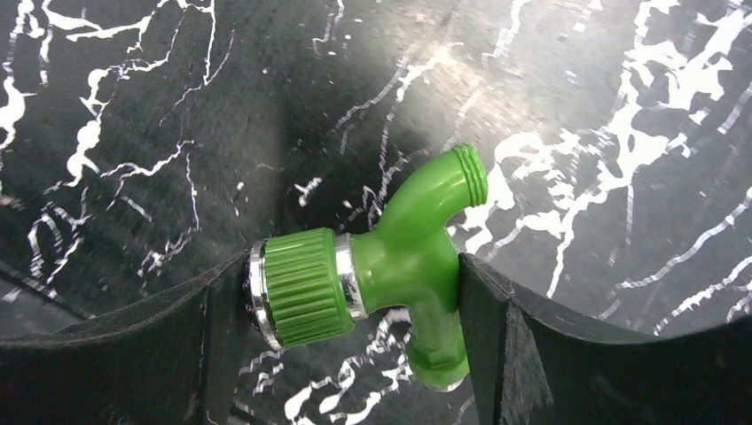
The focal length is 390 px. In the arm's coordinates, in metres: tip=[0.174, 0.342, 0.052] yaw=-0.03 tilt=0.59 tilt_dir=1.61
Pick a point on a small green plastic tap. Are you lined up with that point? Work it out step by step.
Small green plastic tap: pixel (325, 276)
Spot straight below the gripper: (356, 261)
Gap right in the image ≈ -0.007 m
Gap up in the image ≈ 0.007 m (as if seen from straight overhead; perspective puts the point's pixel below the landing spot)
Image right, in the arm's axes = (cos(yaw), sin(yaw)) = (cos(-0.03), sin(-0.03)) = (1.000, -0.030)
Image up, in the arm's axes = (-sin(yaw), cos(yaw)) = (0.030, 1.000)
Move = gap right * image right + gap up * image up = -0.007 * (1.000, -0.030) + 0.007 * (0.030, 1.000) = (-0.007, 0.007) m
Goal = tip + move = (0.174, 0.342) + (-0.007, 0.007) = (0.167, 0.349) m
Distance to move = sqrt((-0.007)^2 + 0.007^2) = 0.010 m
Lined up (within 0.02 m)? 0.010 < 0.02, so yes
